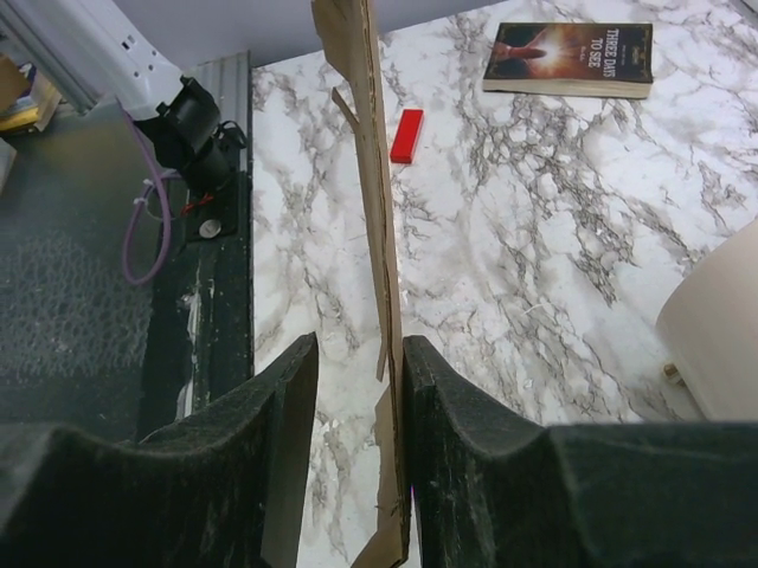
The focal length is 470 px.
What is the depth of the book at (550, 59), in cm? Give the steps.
True span ≈ 20.6 cm
Edge pixels: (491, 58), (651, 61)
Apparent span = √((651 − 491)² + (61 − 58)²) = 160 px
Depth = focal length × true span / apparent span = 470 × 20.6 / 160 = 60.5 cm
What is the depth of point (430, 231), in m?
0.549
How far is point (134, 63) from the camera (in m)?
0.475
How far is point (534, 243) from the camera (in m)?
0.516
